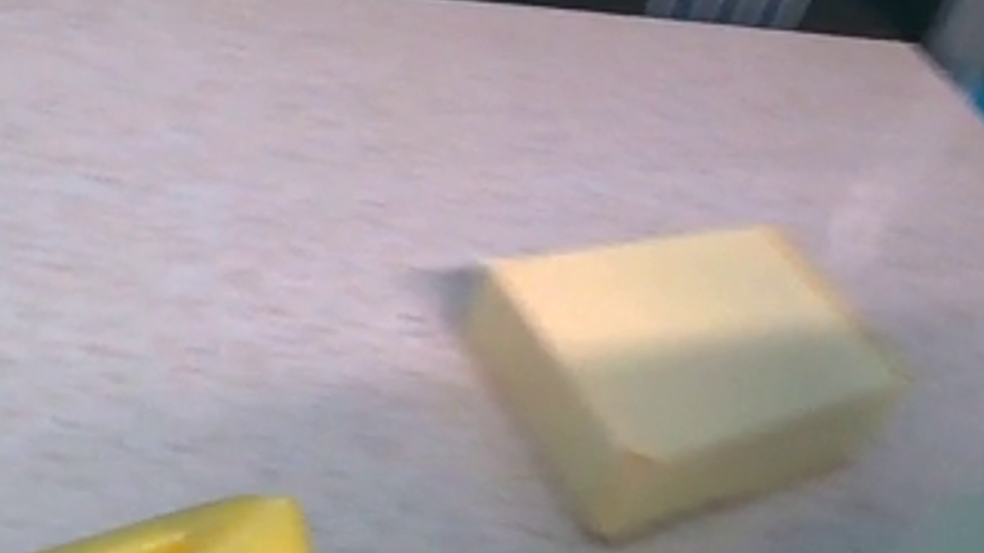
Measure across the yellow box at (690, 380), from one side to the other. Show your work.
Actual size: about 11.2 cm
Edge pixels: (645, 240), (730, 503)
Apparent size = sqrt((730 - 645)^2 + (503 - 240)^2) = 276 px
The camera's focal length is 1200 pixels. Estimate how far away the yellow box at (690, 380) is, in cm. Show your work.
Distance from the camera = focal length * actual size / apparent size = 1200 * 11.2 / 276 = 48.7 cm
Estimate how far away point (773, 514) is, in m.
0.463
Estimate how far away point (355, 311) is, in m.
0.467
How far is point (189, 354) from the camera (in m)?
0.418
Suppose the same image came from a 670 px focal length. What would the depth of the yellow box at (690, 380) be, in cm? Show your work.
Distance from the camera = focal length * actual size / apparent size = 670 * 11.2 / 276 = 27.2 cm
